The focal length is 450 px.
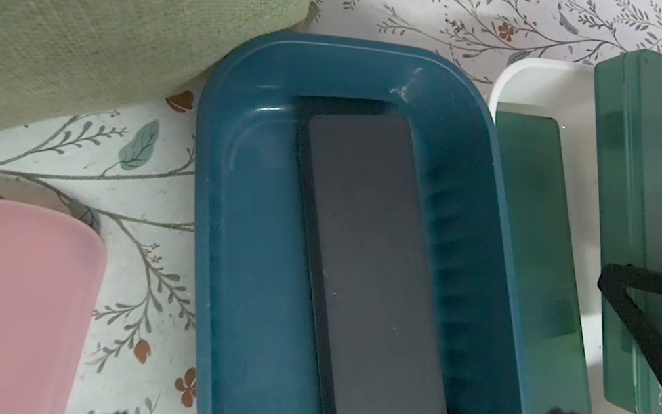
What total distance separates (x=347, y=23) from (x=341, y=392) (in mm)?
215

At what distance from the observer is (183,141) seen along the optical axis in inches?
10.33

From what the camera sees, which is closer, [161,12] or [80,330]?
[161,12]

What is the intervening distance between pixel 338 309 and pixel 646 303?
167 mm

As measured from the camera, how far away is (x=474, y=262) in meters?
0.262

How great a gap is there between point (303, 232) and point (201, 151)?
86 millimetres

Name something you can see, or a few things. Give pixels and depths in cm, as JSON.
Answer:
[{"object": "dark green pencil case", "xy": [646, 203], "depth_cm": 24.8}]

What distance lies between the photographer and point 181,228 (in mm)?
256

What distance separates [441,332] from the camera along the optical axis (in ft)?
0.940

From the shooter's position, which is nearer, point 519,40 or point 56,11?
point 56,11

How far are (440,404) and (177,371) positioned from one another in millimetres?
143

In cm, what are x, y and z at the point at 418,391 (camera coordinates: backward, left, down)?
(-25.4, -4.8, 9.5)

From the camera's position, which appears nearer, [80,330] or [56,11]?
[56,11]

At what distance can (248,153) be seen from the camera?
266 millimetres

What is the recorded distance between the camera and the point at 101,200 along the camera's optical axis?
246mm

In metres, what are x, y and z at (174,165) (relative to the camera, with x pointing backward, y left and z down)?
(-0.259, 0.088, -0.022)

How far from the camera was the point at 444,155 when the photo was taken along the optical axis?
10.98 inches

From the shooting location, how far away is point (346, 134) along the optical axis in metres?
0.261
